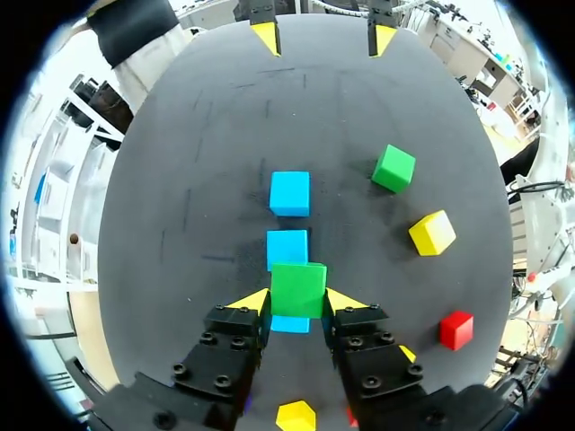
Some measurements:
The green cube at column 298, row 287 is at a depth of 4.0 in.
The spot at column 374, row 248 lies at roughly 6.3 in from the camera.
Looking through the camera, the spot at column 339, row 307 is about 3.3 in away.
